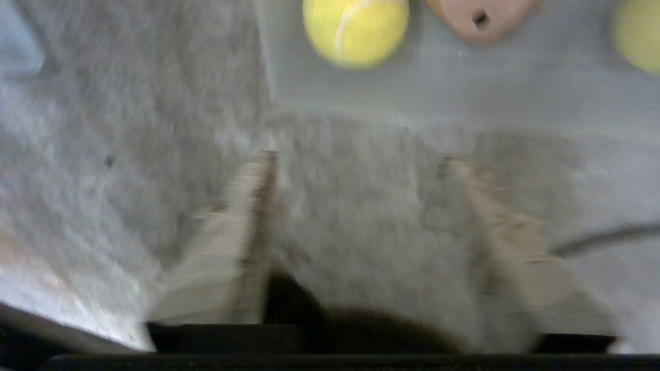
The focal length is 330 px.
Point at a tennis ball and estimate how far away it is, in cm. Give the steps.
Position in the image: (356, 27)
Edge pixels: (307, 34), (403, 34)
Size in the image = 403 − 307 = 96 px
Physical size ≈ 5.6 cm
Distance = focal length × physical size ÷ size in the image = 330 × 5.6 ÷ 96 = 19.2 cm
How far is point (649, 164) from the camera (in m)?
0.240
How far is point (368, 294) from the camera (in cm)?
42.9
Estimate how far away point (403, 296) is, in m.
0.411
